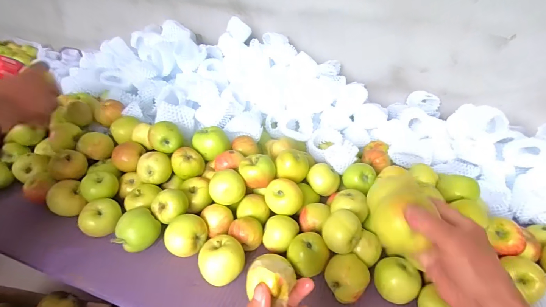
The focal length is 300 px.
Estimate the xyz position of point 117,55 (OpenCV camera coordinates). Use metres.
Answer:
(-0.466, -0.294, 0.899)

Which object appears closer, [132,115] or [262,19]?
[132,115]

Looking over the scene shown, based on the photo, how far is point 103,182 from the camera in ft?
1.775

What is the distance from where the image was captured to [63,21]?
126.7cm

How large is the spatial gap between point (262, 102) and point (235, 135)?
0.492ft

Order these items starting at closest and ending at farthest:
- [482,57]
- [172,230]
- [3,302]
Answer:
[172,230]
[3,302]
[482,57]

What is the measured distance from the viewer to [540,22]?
2.457 ft

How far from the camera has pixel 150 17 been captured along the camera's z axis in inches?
43.58

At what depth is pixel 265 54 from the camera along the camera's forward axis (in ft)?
2.679

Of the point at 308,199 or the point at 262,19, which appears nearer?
the point at 308,199

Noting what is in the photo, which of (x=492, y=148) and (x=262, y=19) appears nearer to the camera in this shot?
(x=492, y=148)

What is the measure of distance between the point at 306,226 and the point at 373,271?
123mm

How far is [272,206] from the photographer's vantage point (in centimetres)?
52.4

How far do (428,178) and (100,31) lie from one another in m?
1.460

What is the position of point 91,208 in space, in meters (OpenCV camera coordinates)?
(-0.310, 0.094, 0.514)

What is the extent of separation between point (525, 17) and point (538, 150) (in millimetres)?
402

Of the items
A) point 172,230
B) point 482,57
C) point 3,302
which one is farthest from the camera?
point 482,57

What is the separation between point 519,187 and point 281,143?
1.568ft

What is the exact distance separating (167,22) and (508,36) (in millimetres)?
943

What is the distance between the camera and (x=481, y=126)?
66.2 centimetres

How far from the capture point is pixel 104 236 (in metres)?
0.501

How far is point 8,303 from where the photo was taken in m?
0.618

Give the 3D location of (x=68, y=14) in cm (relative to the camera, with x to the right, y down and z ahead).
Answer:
(-85.4, -58.2, 125.7)
